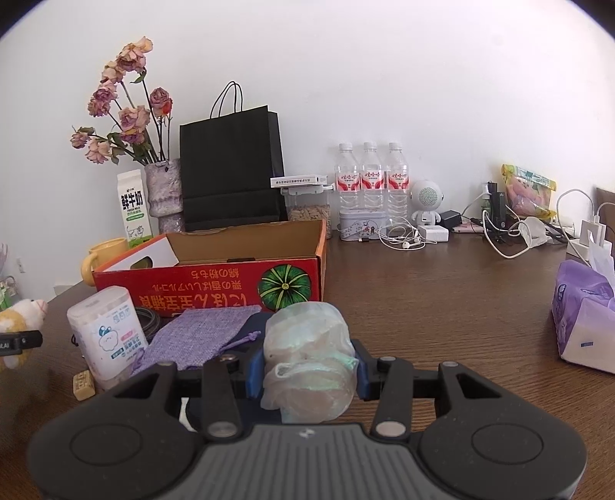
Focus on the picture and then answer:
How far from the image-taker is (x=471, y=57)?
1.716 ft

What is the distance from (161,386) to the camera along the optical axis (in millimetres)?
72

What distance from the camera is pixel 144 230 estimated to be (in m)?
0.665

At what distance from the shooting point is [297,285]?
30.6cm

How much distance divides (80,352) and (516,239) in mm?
877

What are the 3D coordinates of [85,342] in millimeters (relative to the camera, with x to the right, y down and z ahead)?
(-187, 54, 181)

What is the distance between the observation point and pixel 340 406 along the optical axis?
10.5 centimetres

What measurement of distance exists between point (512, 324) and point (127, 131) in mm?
818

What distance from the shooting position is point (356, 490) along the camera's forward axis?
1.51 inches

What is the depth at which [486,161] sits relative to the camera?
632mm

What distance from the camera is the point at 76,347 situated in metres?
0.272

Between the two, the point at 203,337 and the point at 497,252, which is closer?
the point at 203,337

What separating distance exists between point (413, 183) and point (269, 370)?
0.686 metres

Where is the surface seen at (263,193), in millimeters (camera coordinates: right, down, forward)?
(-102, -194, 636)

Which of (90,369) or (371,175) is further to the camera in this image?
(371,175)

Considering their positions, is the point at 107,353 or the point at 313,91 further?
the point at 313,91

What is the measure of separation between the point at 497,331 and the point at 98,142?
88.7 centimetres
